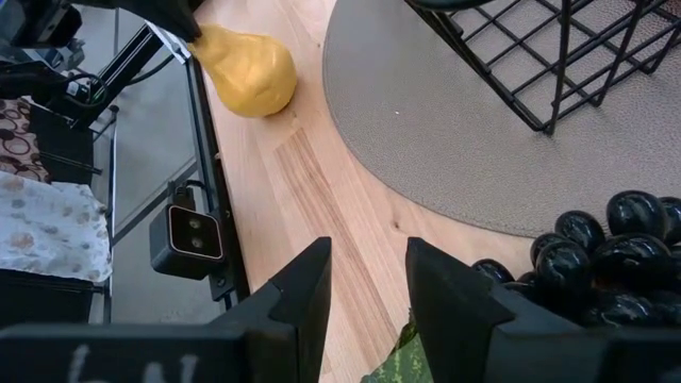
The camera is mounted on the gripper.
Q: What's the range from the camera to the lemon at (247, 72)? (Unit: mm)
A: The depth is 270 mm.
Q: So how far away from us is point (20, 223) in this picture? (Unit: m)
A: Depth: 1.625 m.
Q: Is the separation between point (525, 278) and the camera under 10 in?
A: yes
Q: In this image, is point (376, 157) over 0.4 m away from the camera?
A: no
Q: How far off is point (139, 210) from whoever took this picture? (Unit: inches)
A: 73.1 in, roughly.
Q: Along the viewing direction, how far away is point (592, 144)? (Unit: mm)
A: Somewhere near 166 mm.
